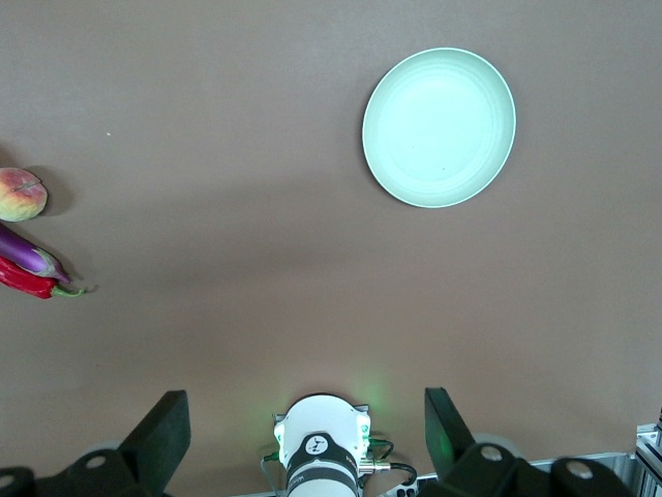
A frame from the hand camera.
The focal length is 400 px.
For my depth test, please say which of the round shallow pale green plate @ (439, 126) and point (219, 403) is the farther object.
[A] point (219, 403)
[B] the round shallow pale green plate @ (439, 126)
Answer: [A] point (219, 403)
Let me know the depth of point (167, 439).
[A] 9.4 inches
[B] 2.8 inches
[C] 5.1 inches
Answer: [C] 5.1 inches
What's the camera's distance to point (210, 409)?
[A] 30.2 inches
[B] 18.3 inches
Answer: [A] 30.2 inches
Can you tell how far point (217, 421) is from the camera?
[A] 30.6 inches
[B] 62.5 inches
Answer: [A] 30.6 inches
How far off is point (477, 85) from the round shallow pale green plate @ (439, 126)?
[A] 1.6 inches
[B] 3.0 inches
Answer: [B] 3.0 inches
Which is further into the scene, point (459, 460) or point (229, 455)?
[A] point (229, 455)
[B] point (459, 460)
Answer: [A] point (229, 455)
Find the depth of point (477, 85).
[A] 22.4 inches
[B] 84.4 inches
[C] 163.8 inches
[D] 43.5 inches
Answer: [A] 22.4 inches
